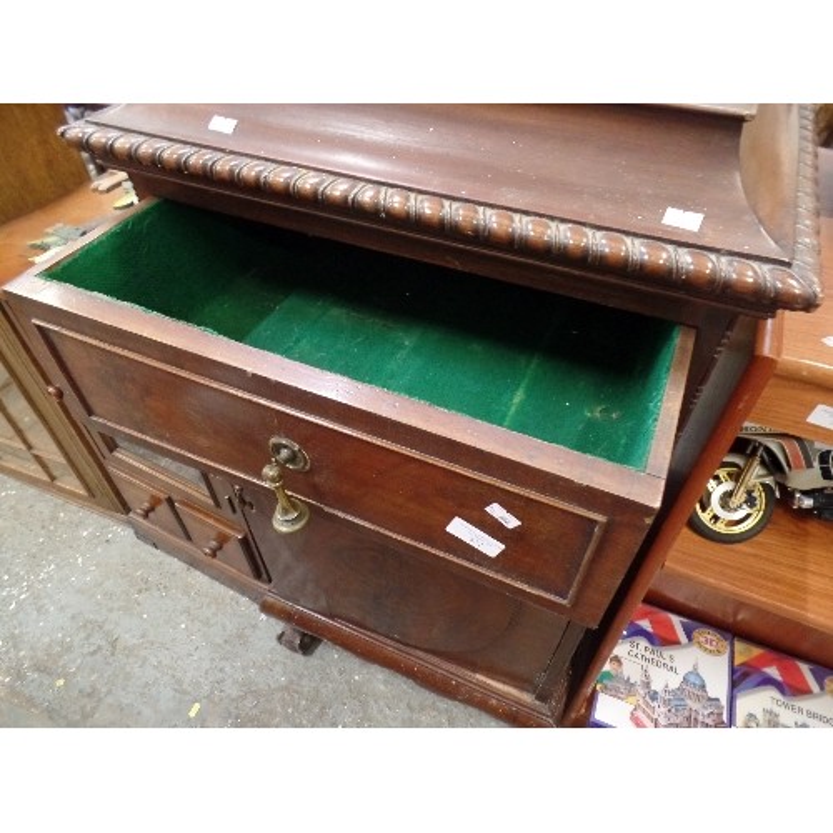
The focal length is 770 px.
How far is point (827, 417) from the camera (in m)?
0.579
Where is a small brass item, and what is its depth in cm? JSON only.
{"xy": [275, 480], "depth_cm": 58.3}
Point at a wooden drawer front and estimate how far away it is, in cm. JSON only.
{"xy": [364, 478], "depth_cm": 55.8}
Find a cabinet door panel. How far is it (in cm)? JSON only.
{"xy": [404, 595], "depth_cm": 74.2}
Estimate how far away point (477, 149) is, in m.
0.552
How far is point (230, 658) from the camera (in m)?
0.946
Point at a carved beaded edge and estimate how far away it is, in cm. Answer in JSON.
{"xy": [505, 225], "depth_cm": 51.9}
